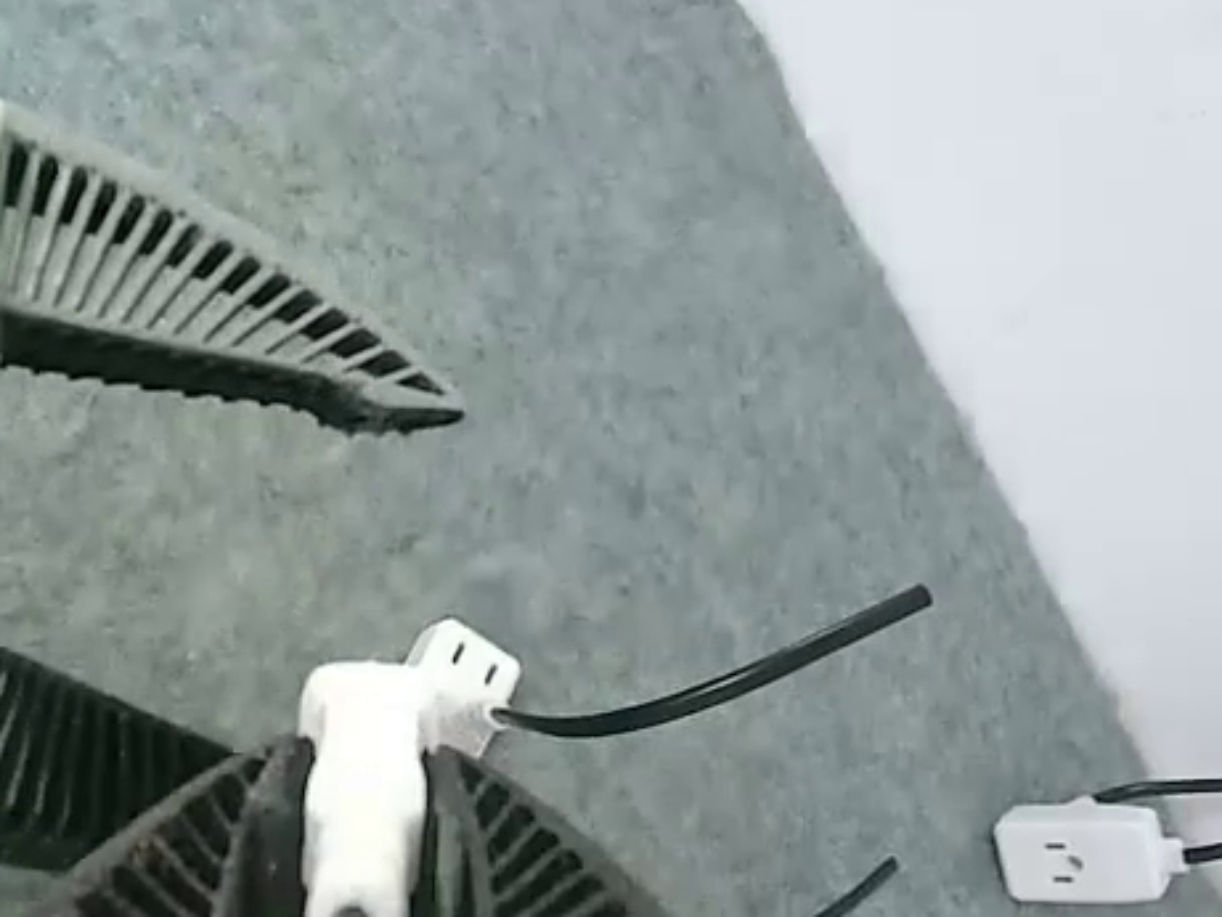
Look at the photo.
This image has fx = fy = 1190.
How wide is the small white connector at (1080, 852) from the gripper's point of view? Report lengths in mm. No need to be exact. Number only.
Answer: 36
